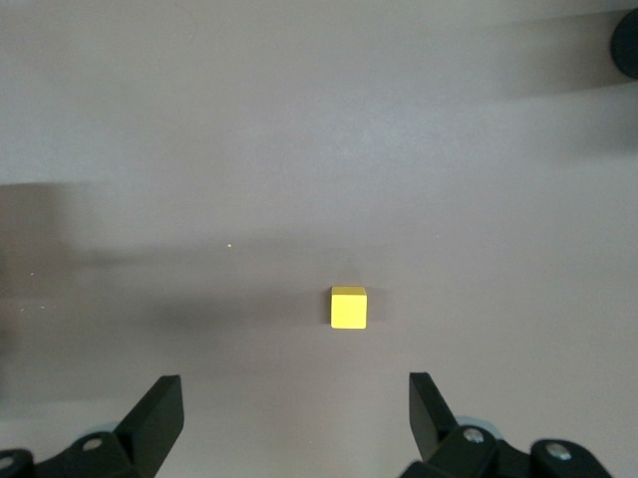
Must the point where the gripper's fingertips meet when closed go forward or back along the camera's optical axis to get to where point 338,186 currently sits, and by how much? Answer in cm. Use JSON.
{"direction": "forward", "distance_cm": 39.6}

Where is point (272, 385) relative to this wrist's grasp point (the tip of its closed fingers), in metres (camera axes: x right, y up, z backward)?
(-0.066, -0.169, -0.442)

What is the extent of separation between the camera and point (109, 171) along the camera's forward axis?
0.562 meters

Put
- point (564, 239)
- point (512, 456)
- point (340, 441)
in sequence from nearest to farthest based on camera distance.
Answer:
1. point (512, 456)
2. point (564, 239)
3. point (340, 441)

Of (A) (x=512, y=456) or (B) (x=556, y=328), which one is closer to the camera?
(A) (x=512, y=456)

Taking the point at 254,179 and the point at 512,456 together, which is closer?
the point at 512,456

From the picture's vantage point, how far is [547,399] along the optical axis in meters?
0.601

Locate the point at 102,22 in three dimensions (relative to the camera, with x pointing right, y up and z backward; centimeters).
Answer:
(-30.6, 30.5, -53.3)

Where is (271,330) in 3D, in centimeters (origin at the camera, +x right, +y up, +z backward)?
(-7.7, -13.8, -59.3)

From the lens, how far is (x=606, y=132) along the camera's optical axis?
1.775ft

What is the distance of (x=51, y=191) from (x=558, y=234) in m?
0.753

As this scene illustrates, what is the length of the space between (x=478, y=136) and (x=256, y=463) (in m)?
0.613

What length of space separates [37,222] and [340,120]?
477mm

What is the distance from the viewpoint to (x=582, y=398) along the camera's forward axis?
0.600 metres

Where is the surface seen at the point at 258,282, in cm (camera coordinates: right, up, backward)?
(-9.5, -6.3, -58.2)

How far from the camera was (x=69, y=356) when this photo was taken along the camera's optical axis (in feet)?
1.983

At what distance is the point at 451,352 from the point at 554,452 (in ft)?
1.743

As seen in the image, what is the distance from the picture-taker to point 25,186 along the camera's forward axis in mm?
567

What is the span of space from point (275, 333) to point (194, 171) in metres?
0.270

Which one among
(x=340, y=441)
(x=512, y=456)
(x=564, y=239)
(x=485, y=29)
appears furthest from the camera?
(x=340, y=441)

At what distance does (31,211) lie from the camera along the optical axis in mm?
572

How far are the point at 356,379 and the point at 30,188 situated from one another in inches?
22.45

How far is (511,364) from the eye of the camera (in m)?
0.594

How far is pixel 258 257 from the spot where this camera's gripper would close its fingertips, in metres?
0.423

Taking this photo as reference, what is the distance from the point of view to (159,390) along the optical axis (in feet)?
0.475

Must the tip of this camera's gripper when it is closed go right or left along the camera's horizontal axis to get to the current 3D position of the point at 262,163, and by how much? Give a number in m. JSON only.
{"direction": "left", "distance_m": 0.074}

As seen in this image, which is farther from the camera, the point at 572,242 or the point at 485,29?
the point at 572,242
